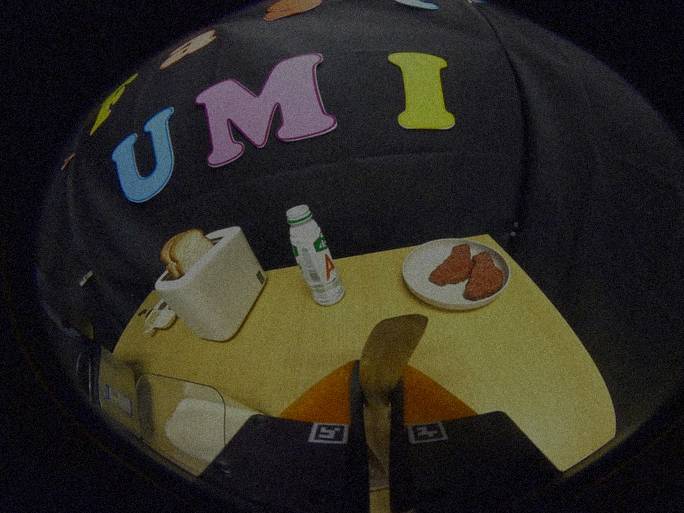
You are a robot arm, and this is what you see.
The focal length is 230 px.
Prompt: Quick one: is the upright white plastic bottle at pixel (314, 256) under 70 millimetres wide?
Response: Yes.

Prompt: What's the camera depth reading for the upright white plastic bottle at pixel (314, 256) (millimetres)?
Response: Approximately 359 millimetres.

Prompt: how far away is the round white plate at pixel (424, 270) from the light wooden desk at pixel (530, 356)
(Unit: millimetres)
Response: Approximately 269 millimetres.

